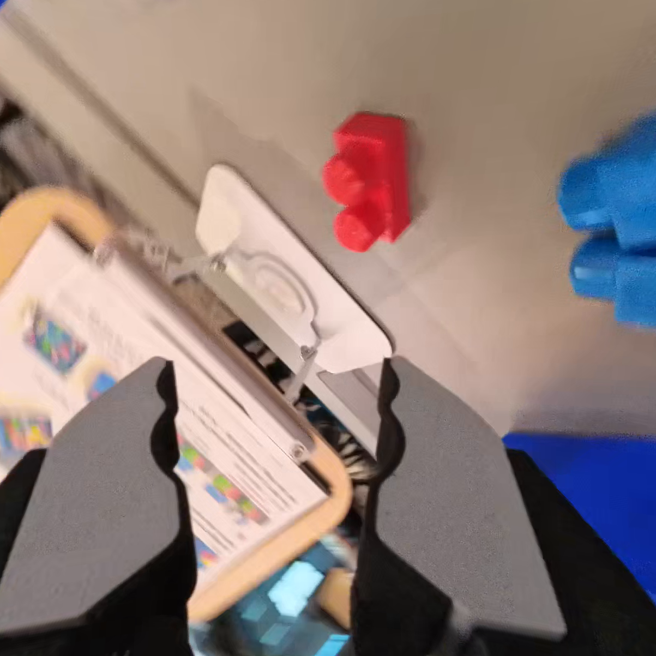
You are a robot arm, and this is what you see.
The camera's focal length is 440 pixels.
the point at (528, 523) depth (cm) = 7
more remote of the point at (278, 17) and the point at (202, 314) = point at (202, 314)
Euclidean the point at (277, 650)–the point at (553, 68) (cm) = 460
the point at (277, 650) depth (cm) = 357
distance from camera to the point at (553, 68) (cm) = 19
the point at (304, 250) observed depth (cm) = 38
